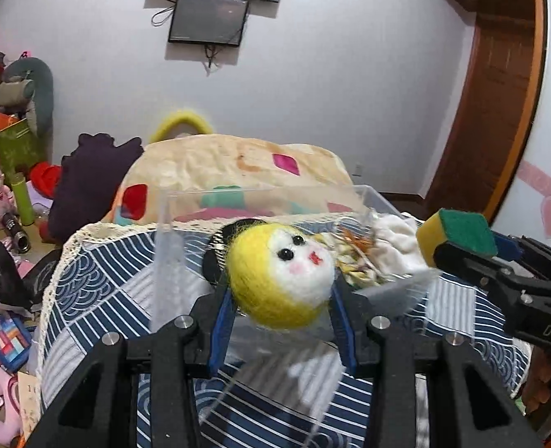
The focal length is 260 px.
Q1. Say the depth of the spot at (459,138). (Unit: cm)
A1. Around 173.0 centimetres.

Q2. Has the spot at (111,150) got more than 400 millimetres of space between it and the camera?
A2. Yes

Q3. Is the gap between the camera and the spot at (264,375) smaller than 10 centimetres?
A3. No

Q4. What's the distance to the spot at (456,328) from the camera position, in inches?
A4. It's 8.7 inches away.

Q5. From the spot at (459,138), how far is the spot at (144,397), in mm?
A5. 2507 millimetres or so.

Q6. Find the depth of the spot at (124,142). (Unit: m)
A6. Depth: 1.302 metres.

